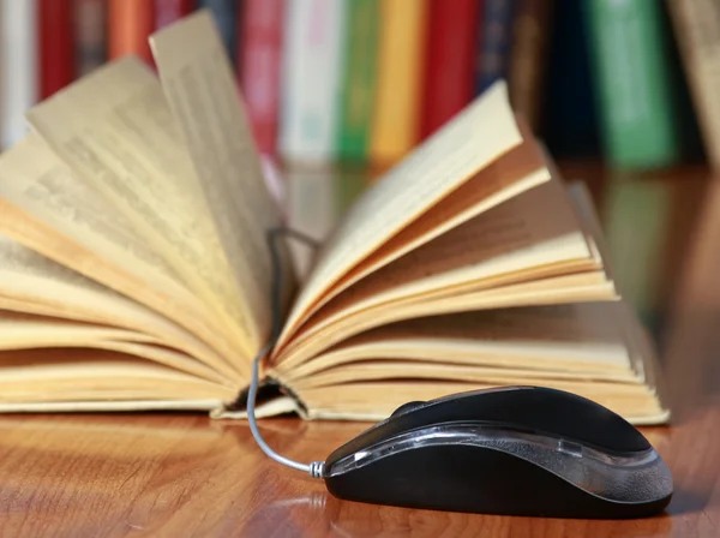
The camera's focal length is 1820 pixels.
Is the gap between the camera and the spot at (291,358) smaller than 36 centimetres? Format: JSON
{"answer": false}
